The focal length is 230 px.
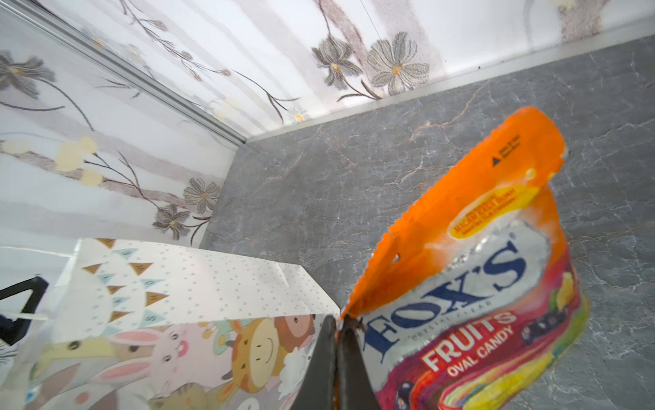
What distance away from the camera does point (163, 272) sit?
22.0 centimetres

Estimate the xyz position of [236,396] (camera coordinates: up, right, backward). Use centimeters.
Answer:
(-15.8, -8.4, -19.5)

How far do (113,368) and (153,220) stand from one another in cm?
62.9

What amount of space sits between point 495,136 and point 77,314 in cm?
25.6

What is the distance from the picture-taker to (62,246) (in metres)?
0.53

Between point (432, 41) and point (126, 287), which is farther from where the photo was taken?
point (432, 41)

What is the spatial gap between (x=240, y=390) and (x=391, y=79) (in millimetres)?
443

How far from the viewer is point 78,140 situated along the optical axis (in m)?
0.54

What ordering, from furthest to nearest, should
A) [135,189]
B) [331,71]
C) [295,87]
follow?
[135,189] > [295,87] > [331,71]

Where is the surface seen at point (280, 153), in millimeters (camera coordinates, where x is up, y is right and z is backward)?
(102, -140, -579)

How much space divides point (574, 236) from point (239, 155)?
75.8 cm

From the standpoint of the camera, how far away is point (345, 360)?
7.1 centimetres

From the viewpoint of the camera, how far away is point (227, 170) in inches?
31.08

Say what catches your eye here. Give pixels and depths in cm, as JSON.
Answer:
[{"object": "bag", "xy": [198, 280], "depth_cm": 23.2}]

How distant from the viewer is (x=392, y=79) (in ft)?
1.33

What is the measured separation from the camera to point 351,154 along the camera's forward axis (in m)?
0.41

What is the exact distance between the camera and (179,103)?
65.5 centimetres

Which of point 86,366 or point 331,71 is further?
point 331,71
